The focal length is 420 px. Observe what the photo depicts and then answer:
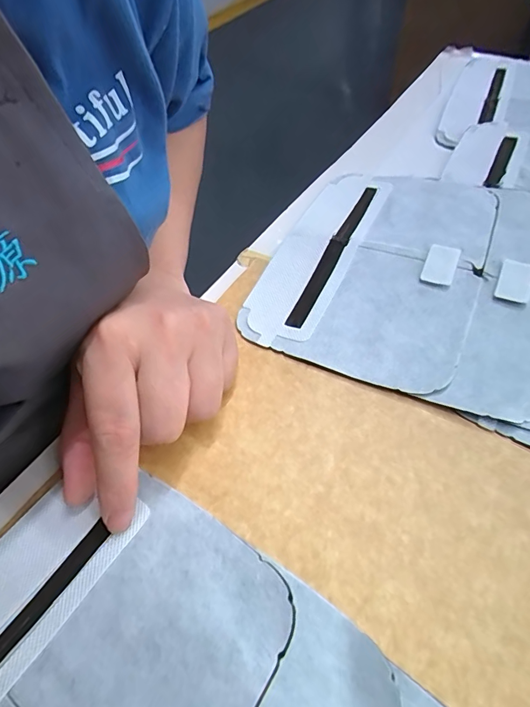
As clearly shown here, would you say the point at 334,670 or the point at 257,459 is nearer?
the point at 334,670

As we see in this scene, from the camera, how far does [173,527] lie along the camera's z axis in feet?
0.618

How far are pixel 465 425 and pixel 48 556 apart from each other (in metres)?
0.207

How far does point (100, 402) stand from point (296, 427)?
0.096 m

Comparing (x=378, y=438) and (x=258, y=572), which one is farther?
(x=378, y=438)

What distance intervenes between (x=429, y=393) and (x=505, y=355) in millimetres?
52

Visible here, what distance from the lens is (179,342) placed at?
7.65 inches

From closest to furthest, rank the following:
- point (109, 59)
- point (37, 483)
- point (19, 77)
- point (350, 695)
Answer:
point (19, 77) → point (350, 695) → point (109, 59) → point (37, 483)

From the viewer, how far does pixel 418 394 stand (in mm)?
219

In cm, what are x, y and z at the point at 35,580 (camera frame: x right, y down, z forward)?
(-9.8, 9.7, 18.0)

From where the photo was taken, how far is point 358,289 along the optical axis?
0.266 meters

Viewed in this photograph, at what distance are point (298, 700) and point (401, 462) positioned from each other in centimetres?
10.4

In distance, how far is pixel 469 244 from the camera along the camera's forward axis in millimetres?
280

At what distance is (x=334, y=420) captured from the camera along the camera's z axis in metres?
0.217

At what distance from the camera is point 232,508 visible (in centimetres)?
19.5

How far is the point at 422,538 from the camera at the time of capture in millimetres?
184

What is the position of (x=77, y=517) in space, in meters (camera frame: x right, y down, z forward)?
(-0.088, 0.077, 0.198)

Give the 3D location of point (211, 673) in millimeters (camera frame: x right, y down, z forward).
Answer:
(-20, 120, 157)

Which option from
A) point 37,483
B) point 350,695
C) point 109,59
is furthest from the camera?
point 37,483

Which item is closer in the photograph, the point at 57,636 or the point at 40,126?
the point at 40,126

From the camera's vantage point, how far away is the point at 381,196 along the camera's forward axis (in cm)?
32.7

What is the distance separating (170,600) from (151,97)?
22.6cm

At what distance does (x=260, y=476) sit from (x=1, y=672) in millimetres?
124
